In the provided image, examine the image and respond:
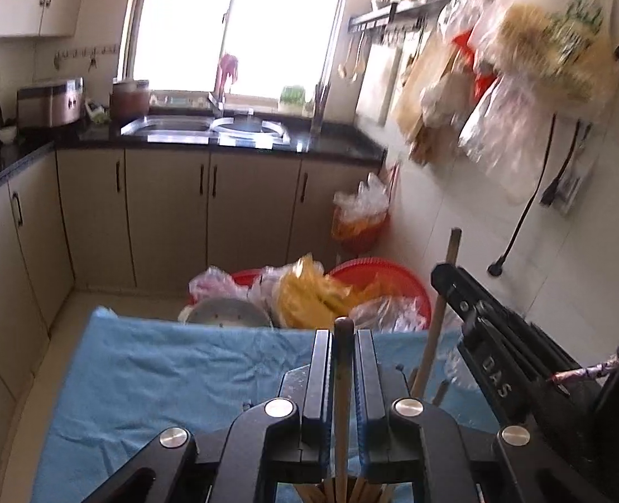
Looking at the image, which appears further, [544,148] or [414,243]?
[414,243]

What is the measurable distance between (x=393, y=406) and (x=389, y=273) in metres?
0.90

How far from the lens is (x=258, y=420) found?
3.04 inches

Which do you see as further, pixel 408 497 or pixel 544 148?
pixel 544 148

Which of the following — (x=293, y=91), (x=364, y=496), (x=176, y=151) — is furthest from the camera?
(x=293, y=91)

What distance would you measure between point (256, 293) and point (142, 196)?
0.78 metres

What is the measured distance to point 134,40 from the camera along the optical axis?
1.45 metres

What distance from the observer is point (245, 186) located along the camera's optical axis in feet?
4.44

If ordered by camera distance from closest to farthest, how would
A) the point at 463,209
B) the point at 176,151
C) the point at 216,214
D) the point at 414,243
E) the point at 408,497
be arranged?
the point at 408,497, the point at 463,209, the point at 414,243, the point at 176,151, the point at 216,214

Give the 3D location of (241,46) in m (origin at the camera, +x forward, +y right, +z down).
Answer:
(1.589, -0.389, -1.099)

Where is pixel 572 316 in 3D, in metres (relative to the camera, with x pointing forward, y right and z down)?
(0.476, 0.469, 0.120)

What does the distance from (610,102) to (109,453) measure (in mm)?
907

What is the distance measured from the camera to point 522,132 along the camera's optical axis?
553 mm

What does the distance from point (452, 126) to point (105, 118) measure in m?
1.57

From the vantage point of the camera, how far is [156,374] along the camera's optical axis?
0.43 meters

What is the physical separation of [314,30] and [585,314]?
1.80 metres

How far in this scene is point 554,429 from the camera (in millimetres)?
84

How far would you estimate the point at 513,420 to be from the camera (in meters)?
0.10

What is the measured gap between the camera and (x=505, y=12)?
36.3 cm

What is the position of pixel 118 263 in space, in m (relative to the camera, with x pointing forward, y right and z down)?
(1.445, -0.910, 0.055)

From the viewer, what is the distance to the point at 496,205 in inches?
27.86

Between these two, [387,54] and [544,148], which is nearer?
[544,148]

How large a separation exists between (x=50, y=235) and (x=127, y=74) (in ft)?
3.20
